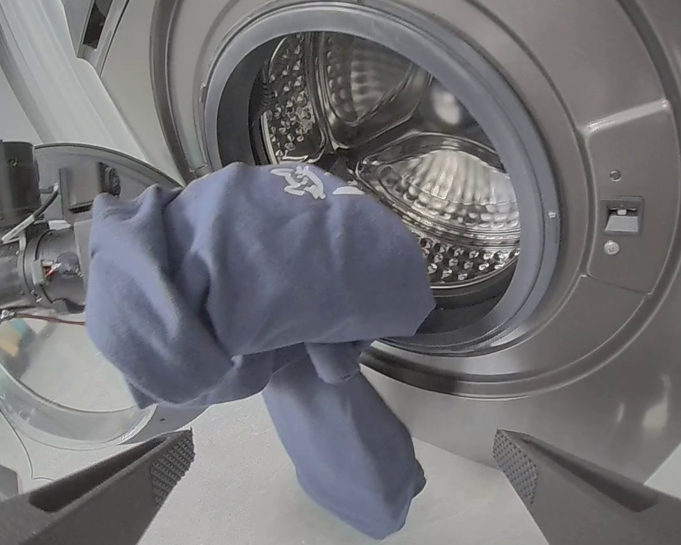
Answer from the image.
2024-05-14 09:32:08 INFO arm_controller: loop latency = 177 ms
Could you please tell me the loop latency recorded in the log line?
The recorded loop latency is 177 ms.
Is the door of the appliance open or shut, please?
It is open.
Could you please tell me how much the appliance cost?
I'm sorry, but the photo doesn't show what it cost, so I can't tell.
Depth comparison between the spot at (386, 166) and the garment at (260, 292): which is farther? Use a full sentence.
Out of the spot at (386, 166) and the garment at (260, 292), the one further from the camera is the spot at (386, 166).
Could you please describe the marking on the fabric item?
It has a white printed design on it.
